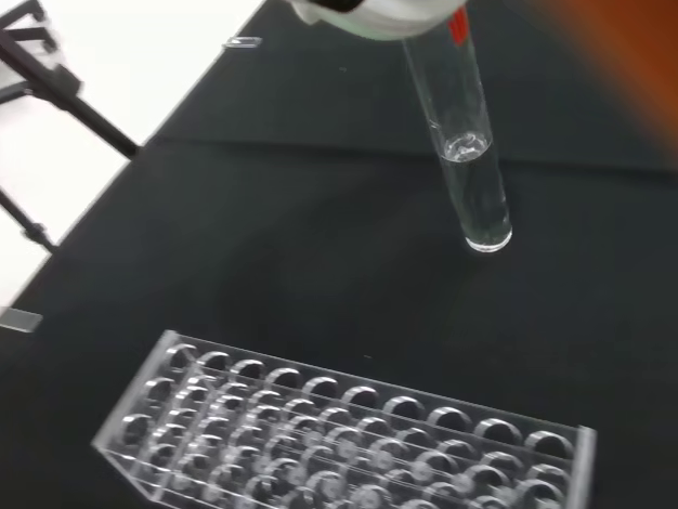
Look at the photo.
Q1. I'd like the distance from the camera to the spot at (610, 217). I need it in centimeters. Answer in a sentence.
A1. Its depth is about 49.8 cm.

Q2. I'd like the distance from the camera to the spot at (588, 461). I need it in centimeters. Answer in a sentence.
A2. Its depth is about 37.4 cm.

Q3. I'd like the distance from the camera to the spot at (563, 310). I need it in centimeters. Answer in a sentence.
A3. Its depth is about 44.9 cm.

Q4. I'd like the distance from the camera to the spot at (178, 392). I need it in centimeters. Answer in a sentence.
A4. Its depth is about 45.3 cm.

Q5. I'd like the distance from the camera to the spot at (273, 57). I need it in centimeters. Answer in a sentence.
A5. Its depth is about 77.4 cm.

